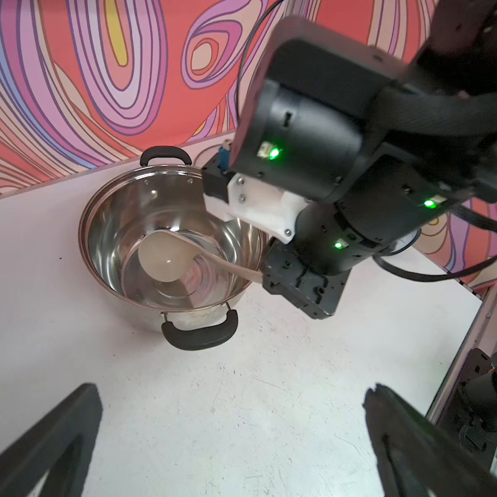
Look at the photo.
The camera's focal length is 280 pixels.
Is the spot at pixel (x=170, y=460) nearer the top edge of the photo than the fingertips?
no
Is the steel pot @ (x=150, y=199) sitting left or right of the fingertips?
left
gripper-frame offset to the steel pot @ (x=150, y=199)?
14.0 cm left; 6.1 cm down; 38.8 cm forward
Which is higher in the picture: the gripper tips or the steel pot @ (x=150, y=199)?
the steel pot @ (x=150, y=199)
